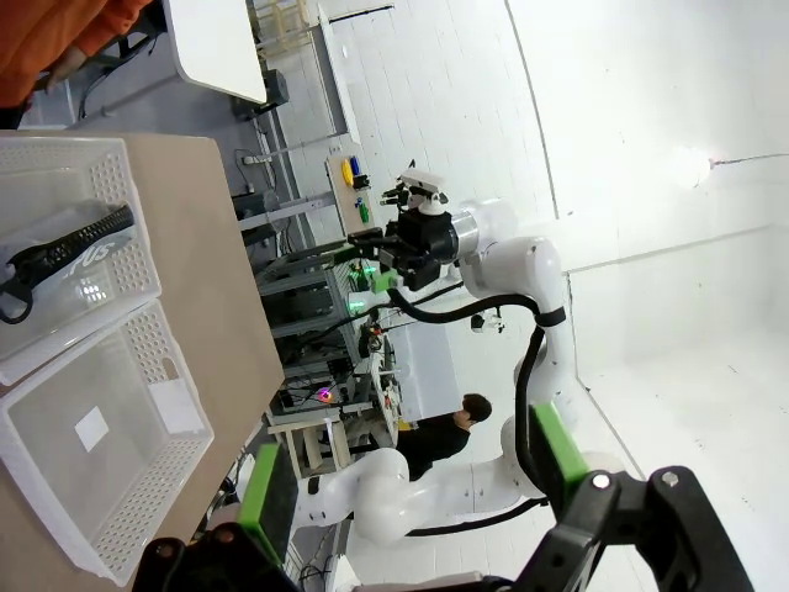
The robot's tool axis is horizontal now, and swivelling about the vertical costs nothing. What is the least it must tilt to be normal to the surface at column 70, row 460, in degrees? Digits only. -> 90
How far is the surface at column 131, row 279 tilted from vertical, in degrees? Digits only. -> 5
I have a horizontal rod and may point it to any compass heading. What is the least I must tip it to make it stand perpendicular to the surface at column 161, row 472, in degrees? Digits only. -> 4
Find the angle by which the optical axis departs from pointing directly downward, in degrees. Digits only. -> 84
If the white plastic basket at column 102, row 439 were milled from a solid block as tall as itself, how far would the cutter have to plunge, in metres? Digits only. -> 0.071
